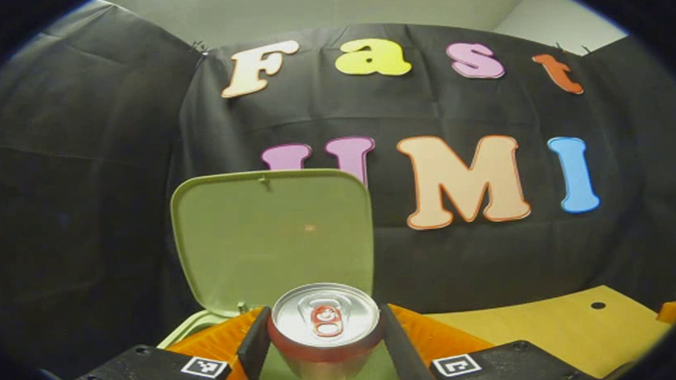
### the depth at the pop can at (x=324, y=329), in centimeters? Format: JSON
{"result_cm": 11.2}

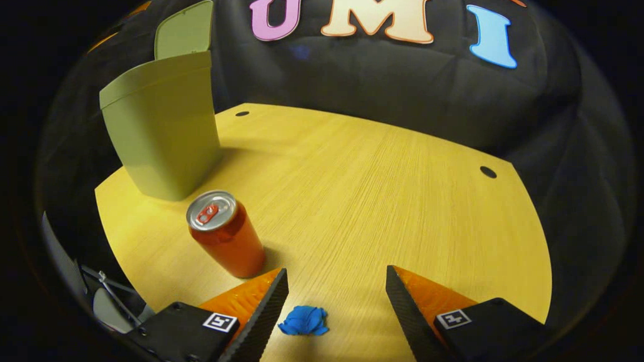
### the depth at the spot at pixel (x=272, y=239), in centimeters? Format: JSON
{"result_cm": 25.6}

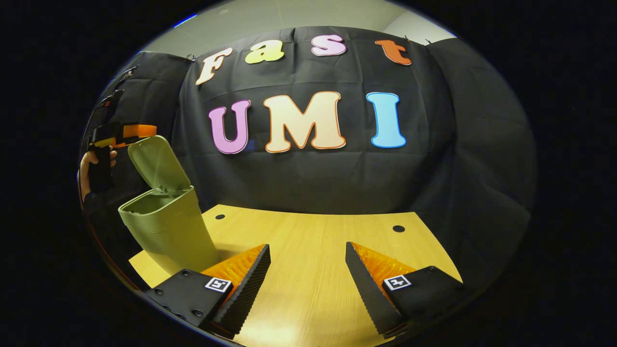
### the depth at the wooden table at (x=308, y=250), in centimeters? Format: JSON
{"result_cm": 46.4}

